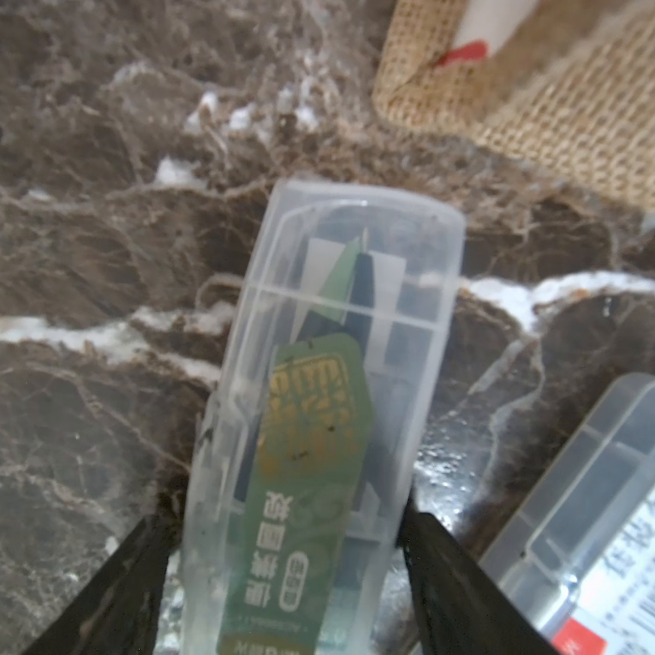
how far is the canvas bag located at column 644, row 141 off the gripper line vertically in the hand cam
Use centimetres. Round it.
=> up 9
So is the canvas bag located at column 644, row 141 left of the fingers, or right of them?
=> right
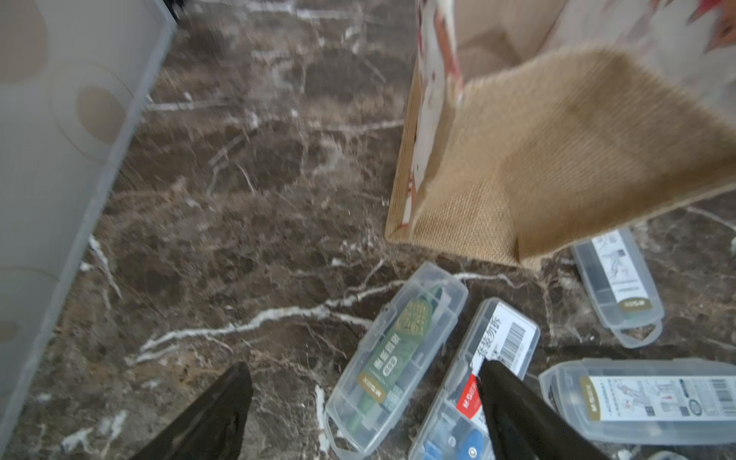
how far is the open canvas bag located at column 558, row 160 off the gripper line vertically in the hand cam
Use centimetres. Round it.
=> up 6
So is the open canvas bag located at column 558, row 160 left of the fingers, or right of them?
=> right
